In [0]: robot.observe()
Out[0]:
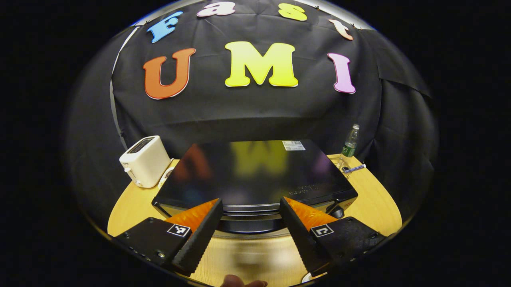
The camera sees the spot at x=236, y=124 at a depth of 50.9 cm.
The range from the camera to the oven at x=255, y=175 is 17.3 cm.
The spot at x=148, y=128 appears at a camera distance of 46.2 cm.
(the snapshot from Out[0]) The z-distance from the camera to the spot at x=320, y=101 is 48.5 cm.
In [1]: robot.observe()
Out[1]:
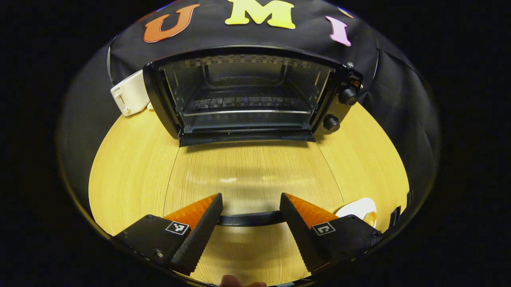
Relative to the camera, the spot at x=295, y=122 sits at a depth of 22.0 cm.
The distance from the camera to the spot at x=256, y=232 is 13.1 cm.
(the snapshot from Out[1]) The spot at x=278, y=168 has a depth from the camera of 19.1 cm.
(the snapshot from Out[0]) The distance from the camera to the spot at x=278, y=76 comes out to 43.2 cm.
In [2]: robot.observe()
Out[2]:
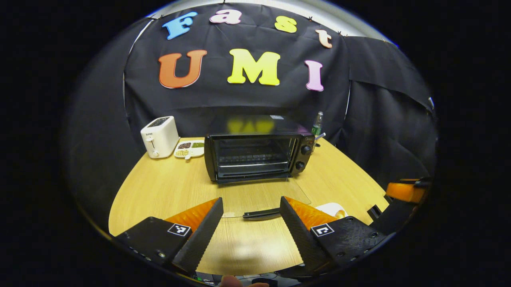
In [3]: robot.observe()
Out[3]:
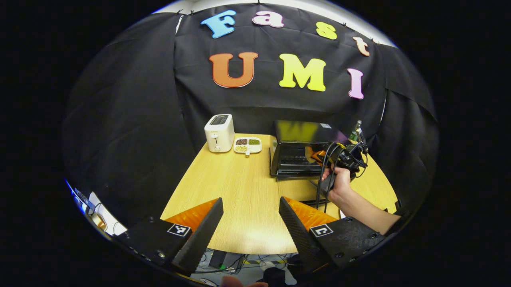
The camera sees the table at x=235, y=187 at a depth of 44.6 cm.
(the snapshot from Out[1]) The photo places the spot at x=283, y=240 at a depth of 12.1 cm.
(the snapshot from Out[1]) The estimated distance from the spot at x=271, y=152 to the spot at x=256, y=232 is 14.0 cm.
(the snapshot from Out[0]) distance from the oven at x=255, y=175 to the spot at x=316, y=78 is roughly 53.9 cm
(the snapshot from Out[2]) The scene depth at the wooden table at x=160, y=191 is 28.5 cm.
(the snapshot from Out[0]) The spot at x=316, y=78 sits 43.4 cm from the camera.
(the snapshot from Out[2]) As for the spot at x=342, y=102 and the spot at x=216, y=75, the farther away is the spot at x=342, y=102.
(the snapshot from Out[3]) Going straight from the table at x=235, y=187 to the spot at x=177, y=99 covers 66.1 cm.
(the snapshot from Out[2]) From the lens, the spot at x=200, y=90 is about 58.4 cm away.
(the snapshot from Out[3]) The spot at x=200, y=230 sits 7.3 cm from the camera.
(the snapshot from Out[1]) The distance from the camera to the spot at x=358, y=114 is 32.7 cm.
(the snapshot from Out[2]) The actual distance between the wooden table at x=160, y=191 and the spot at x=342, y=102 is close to 127.5 cm.
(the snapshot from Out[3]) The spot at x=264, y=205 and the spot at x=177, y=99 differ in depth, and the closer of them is the spot at x=264, y=205.
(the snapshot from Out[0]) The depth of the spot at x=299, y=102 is 48.5 cm.
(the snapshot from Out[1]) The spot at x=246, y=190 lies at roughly 16.5 cm from the camera.
